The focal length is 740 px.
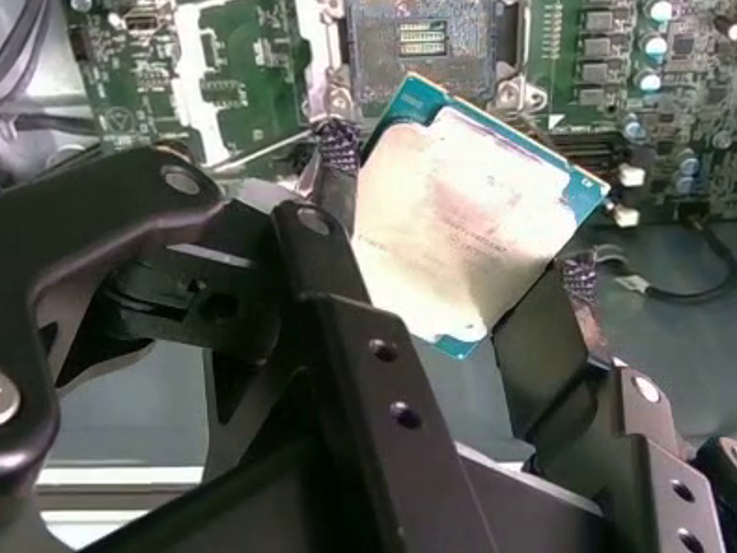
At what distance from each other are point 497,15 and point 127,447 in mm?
208

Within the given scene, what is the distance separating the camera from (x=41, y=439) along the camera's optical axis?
63mm

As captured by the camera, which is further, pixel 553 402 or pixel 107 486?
pixel 107 486

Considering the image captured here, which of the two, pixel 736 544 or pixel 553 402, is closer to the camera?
pixel 736 544

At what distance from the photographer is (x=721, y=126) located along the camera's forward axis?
1.021ft

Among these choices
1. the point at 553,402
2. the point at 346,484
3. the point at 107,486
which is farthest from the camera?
the point at 107,486

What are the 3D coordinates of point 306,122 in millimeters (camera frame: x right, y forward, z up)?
(-26, 319, 66)

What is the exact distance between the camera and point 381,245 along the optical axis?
145 millimetres

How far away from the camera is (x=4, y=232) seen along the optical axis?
0.081m

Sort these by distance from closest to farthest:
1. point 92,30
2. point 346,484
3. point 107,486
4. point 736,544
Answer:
point 346,484, point 736,544, point 107,486, point 92,30

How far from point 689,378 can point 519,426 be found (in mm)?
156

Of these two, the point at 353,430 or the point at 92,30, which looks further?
the point at 92,30

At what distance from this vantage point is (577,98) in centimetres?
30.7

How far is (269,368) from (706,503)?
58mm

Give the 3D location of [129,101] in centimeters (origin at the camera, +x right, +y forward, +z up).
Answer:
(-10.2, 31.8, 7.4)

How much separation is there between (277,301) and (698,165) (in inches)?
10.50

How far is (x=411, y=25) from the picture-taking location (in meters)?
0.292

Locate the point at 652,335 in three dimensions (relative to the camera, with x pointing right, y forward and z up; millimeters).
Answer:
(110, 284, -23)

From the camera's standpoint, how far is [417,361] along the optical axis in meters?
0.087

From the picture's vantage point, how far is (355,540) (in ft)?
0.222

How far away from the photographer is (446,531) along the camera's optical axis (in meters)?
0.066

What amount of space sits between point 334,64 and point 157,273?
0.217 m

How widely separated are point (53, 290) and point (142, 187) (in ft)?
0.076
